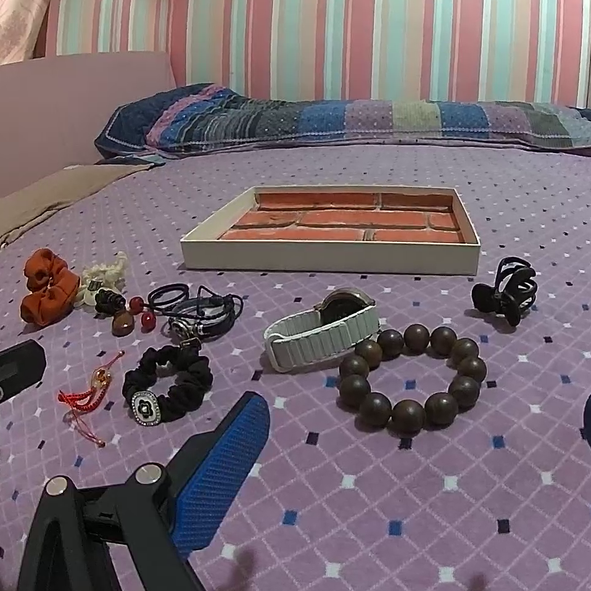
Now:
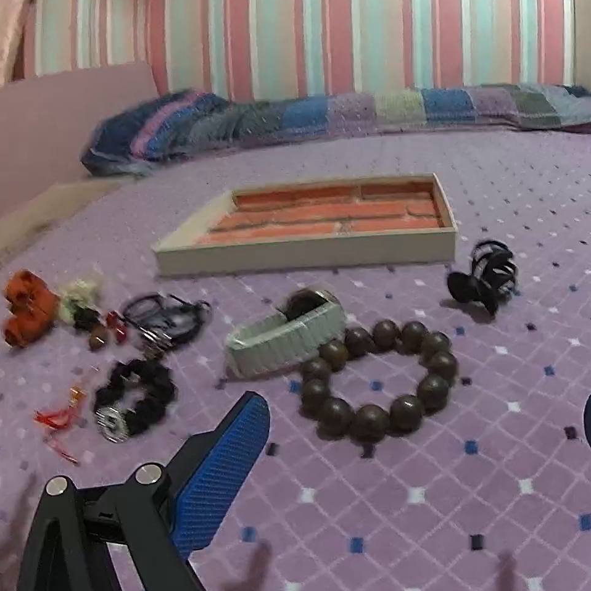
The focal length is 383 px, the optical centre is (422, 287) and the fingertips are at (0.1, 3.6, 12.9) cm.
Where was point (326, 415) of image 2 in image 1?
[368, 408]
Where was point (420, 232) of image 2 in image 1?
[444, 245]
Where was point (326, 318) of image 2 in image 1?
[364, 318]
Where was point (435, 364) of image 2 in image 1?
[466, 367]
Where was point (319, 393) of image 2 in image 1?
[359, 387]
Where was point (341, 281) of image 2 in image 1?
[369, 285]
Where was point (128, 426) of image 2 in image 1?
[160, 411]
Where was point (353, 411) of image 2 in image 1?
[391, 406]
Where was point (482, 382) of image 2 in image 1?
[506, 386]
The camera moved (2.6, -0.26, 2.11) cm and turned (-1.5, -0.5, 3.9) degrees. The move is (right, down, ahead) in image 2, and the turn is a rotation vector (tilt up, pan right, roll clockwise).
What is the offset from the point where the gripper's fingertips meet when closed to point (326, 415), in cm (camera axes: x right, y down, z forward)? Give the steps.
In image 1: (368, 408)
Lens distortion: too large to triangulate
Depth ≈ 19.0 cm
Right of the camera ≈ -5.1 cm
Down from the camera ≈ 6.8 cm
From the fingertips = (right, down, depth) - fingertips = (-5.1, 6.8, 19.0) - (0.1, 3.6, 12.9) = (-5.2, 3.2, 6.1) cm
Is that point where the fingertips would close? no
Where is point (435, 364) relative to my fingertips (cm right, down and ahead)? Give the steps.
In image 1: (466, 367)
Lens distortion: small
Without the rotation = (466, 367) rotated by (1.5, 0.5, -3.9) degrees = (474, 353)
Disparity in x = 474 - 435 = 39 px
Pixels from centre = 474 - 422 = 52 px
Depth = (focal length × move right - pixels from centre × move ahead) / disparity = (383 × 2.6 - 52 × 2.11) / 39 = (995.8 - 109.72) / 39 = 886.08 / 39 = 22.7 cm
Right of the camera = (x - centre x) × depth / focal length = (435 - 422) × 22.7 / 383 = 0.8 cm
Down from the camera = (y - centre y) × depth / focal length = (364 - 287) × 22.7 / 383 = 4.6 cm
From the fingertips = (right, down, depth) - fingertips = (0.8, 4.6, 22.7) - (0.1, 3.6, 12.9) = (0.7, 1.0, 9.8) cm
Is that point where the fingertips would close? no
